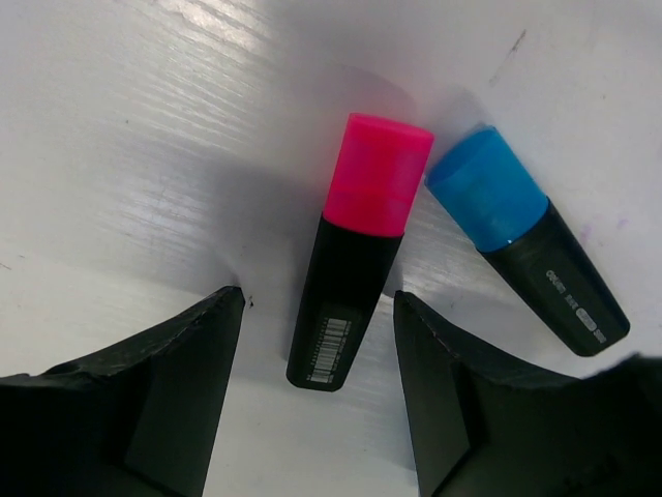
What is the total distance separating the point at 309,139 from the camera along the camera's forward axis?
127mm

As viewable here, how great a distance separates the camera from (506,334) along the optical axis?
0.17m

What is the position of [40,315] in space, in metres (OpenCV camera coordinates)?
(-0.109, 0.024, 0.151)

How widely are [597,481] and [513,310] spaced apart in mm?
128

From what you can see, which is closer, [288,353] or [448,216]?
[448,216]

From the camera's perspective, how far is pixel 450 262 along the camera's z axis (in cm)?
14.9

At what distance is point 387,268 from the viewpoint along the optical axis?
0.444ft

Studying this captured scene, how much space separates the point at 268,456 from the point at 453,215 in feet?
0.47

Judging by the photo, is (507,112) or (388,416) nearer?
(507,112)

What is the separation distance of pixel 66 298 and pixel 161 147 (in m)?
0.07

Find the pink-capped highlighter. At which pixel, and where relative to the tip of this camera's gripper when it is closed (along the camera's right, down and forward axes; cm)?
(347, 279), offset (1.1, -0.8, -1.6)

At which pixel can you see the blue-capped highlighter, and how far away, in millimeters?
[537,255], 133 millimeters

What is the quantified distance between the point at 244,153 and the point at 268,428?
124 millimetres

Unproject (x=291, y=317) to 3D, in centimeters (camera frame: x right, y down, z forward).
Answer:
(-1.5, 2.5, 15.7)

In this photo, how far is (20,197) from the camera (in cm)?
13.1

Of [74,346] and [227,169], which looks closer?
[227,169]

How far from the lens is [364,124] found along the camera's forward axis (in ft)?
0.37

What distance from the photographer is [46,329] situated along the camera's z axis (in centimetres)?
15.4

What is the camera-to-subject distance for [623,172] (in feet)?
0.45
